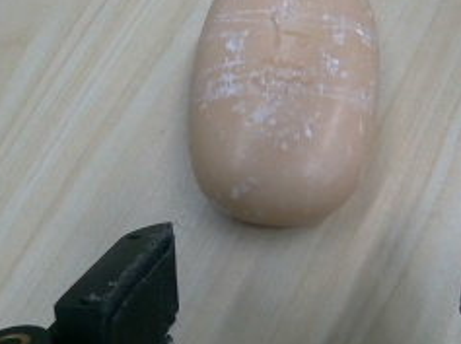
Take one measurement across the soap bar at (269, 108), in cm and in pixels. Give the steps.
Real size ≈ 5.5 cm
Endpoints: (189, 108), (374, 108)
Apparent size = 374 - 189 = 185 px
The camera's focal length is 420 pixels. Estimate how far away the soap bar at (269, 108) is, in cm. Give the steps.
Depth = focal length × real size / apparent size = 420 × 5.5 / 185 = 12.5 cm
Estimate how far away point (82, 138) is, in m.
0.15
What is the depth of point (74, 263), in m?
0.14
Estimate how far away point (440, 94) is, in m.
0.15
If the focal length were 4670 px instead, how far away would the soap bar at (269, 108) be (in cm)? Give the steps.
Depth = focal length × real size / apparent size = 4670 × 5.5 / 185 = 138.8 cm
